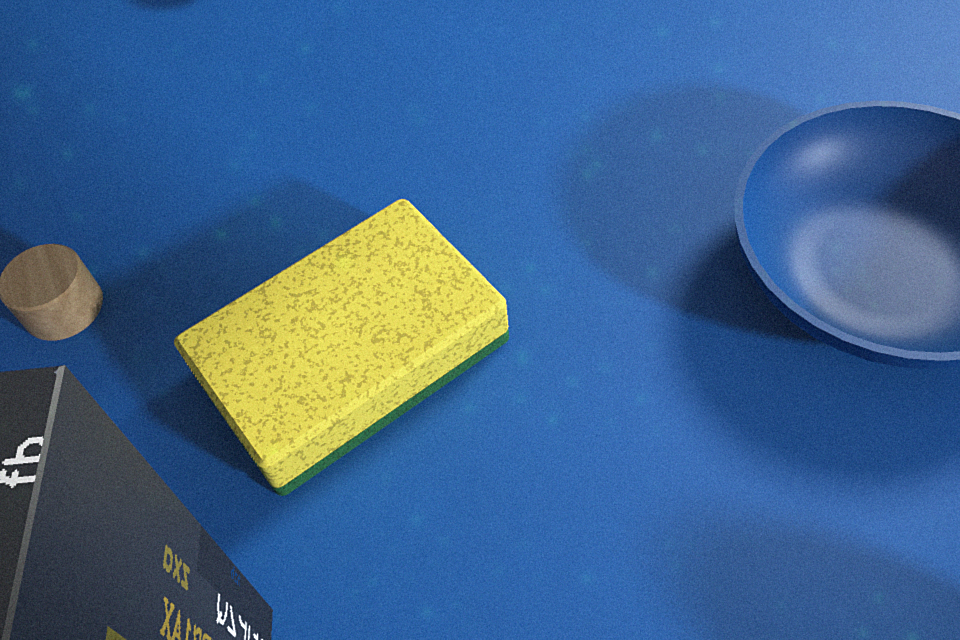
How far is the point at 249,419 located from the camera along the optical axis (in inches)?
12.52

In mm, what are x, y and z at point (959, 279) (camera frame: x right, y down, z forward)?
(178, -15, 353)

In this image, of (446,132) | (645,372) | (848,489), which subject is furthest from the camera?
(446,132)

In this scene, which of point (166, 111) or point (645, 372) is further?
point (166, 111)

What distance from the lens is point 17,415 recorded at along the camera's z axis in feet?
0.570

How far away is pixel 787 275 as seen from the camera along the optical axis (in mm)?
357

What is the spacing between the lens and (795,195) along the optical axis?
37.4 cm

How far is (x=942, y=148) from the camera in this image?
36.9 cm

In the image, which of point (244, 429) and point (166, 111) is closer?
point (244, 429)

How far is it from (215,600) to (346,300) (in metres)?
0.123

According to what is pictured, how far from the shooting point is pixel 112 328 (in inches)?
14.78

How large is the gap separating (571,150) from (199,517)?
21.2 cm

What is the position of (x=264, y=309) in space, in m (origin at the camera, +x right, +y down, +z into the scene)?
(-0.078, -0.004, 0.343)

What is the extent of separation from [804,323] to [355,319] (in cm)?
15.4

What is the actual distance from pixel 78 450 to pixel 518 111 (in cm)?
28.6

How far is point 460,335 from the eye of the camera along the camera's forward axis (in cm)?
33.2

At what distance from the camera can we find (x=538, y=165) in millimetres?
406
